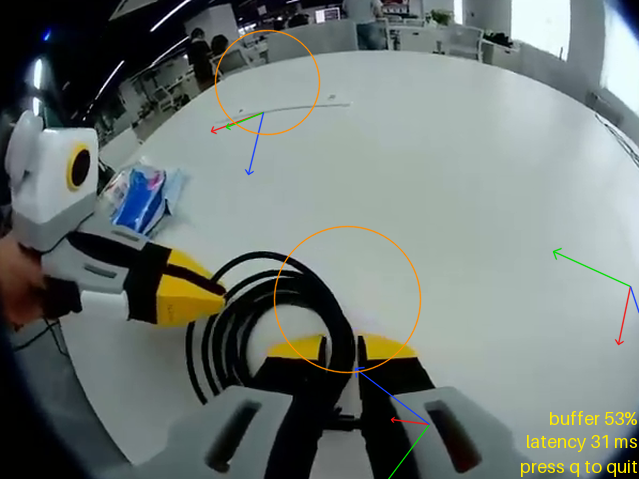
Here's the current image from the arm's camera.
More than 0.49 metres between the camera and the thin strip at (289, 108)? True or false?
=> false
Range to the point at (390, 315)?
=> Depth: 0.132 metres.
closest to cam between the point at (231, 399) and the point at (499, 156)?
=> Going with the point at (231, 399).
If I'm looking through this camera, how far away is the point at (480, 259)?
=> Depth: 0.135 metres.
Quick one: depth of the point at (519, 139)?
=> The camera is 0.200 metres from the point at (519, 139).
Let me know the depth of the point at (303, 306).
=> Looks like 0.147 metres.
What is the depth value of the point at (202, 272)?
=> The camera is 0.139 metres from the point at (202, 272).
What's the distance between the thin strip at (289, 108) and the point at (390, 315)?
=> roughly 0.364 metres
